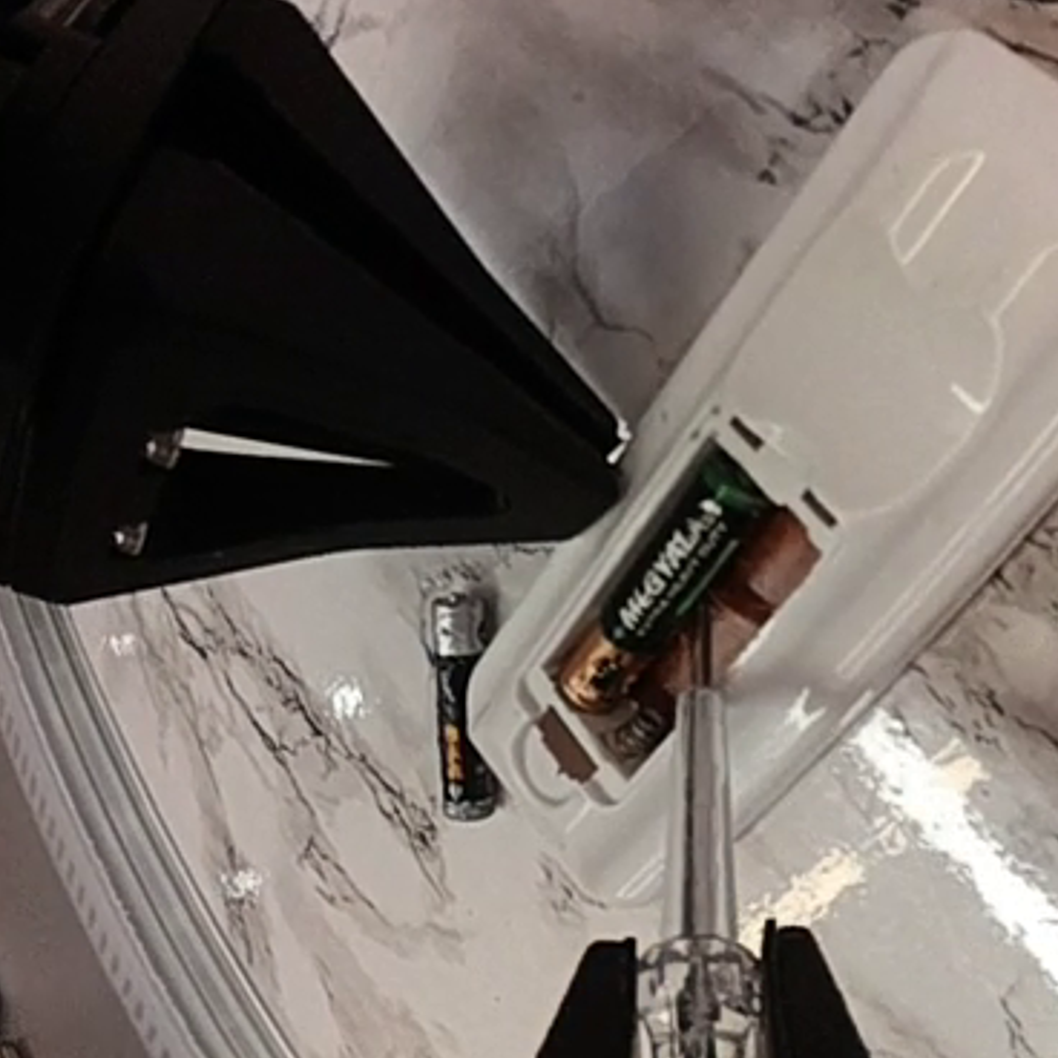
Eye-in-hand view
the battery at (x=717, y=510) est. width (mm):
10
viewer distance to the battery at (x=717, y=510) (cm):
12
